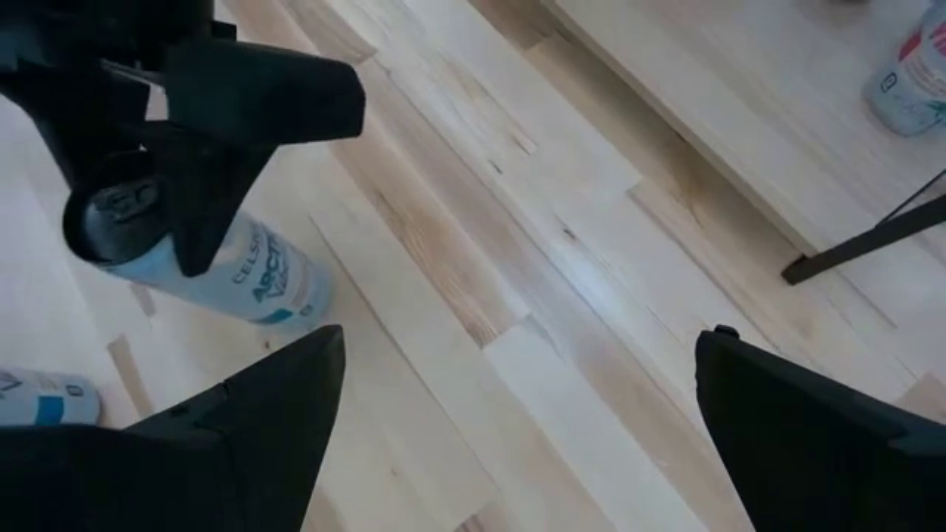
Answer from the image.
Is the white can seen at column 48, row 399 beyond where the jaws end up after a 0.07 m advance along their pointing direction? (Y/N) Y.
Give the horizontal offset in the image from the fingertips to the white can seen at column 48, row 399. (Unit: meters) My estimate is 0.289 m to the left.
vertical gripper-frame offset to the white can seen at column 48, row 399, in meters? Approximately 0.128 m down.
